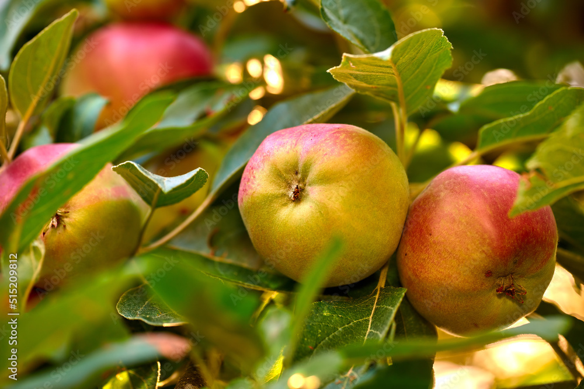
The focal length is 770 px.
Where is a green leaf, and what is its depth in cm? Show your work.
Pixel: (452, 344)
Endpoints: (341, 354), (569, 325)
Span in the image = √((569 - 341)² + (354 - 325)²) = 230 px
Real span ≈ 7.2 cm
Distance = focal length × real span / span in the image = 770 × 7.2 / 230 = 24.1 cm
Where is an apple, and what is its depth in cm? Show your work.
Pixel: (324, 200)
Endpoints: (240, 188), (407, 210)
Span in the image = √((407 - 240)² + (210 - 188)²) = 168 px
Real span ≈ 6.4 cm
Distance = focal length × real span / span in the image = 770 × 6.4 / 168 = 29.3 cm
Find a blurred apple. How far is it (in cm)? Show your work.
Pixel: (133, 64)
Endpoints: (62, 85), (205, 45)
Span in the image = √((205 - 62)² + (85 - 45)²) = 148 px
Real span ≈ 8.7 cm
Distance = focal length × real span / span in the image = 770 × 8.7 / 148 = 45.3 cm
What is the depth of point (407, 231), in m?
0.306
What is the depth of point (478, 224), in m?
0.289
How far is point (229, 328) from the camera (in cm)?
24.2
